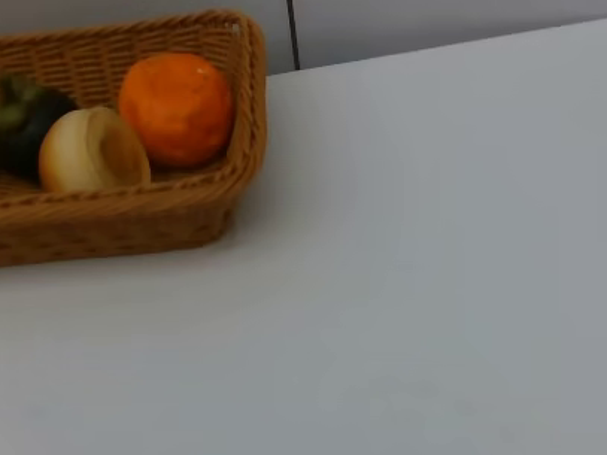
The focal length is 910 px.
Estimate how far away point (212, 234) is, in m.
0.548
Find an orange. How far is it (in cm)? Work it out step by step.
Position in the image: (176, 103)
Edge pixels: (148, 58), (213, 157)
Apparent span = √((213 − 148)² + (157 − 58)²) = 118 px
True span ≈ 7.4 cm
Distance from the camera = focal length × true span / apparent span = 910 × 7.4 / 118 = 57.1 cm
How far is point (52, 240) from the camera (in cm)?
53.6
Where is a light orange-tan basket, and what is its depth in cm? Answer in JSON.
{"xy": [11, 224], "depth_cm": 49.7}
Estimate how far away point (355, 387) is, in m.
0.474
